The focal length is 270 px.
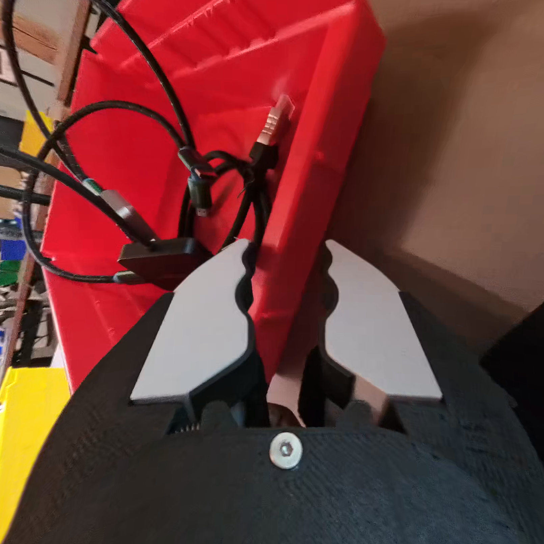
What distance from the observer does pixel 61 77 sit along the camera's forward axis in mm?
1274

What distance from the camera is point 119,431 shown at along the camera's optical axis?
5.9 cm

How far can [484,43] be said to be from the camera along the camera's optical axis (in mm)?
114

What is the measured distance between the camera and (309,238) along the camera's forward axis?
0.451 ft

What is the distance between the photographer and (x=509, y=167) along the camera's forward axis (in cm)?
10.4

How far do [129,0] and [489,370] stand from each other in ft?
0.87

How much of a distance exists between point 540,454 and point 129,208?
24.8cm

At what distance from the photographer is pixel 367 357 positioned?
2.75 inches

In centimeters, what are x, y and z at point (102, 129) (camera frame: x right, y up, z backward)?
(-17.4, 14.9, -28.8)

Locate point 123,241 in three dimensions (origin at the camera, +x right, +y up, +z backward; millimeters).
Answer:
(-176, 37, -335)

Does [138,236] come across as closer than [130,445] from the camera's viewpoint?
No

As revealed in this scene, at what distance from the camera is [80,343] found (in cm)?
18.2

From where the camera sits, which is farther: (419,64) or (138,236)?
(138,236)

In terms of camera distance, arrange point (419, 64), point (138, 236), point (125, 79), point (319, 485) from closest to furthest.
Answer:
1. point (319, 485)
2. point (419, 64)
3. point (138, 236)
4. point (125, 79)

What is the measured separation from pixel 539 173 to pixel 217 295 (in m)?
0.13

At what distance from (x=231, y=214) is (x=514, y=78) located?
0.19 m

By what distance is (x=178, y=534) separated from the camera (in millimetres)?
43

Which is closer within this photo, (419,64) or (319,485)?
(319,485)

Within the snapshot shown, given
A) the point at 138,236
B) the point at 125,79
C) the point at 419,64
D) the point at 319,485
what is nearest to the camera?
the point at 319,485

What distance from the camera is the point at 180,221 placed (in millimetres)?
259

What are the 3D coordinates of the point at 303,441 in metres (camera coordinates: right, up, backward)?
(0.006, -0.032, -0.051)

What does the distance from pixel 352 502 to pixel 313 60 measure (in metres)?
0.17

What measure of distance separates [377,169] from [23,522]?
0.561 ft
